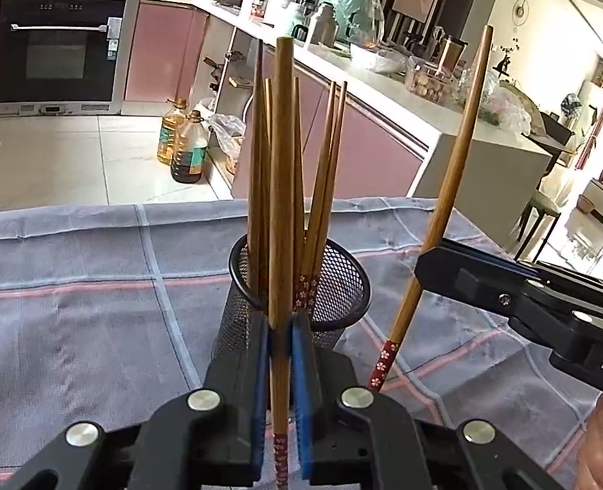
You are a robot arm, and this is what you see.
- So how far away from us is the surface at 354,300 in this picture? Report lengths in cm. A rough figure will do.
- 25 centimeters.
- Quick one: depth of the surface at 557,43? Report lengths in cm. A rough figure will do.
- 432 centimeters.
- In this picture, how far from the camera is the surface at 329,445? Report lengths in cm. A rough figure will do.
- 7 centimeters.
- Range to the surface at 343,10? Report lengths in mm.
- 1457 millimeters.
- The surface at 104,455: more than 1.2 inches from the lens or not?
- Yes.
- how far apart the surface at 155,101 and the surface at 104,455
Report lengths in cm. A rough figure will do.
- 250 centimeters.
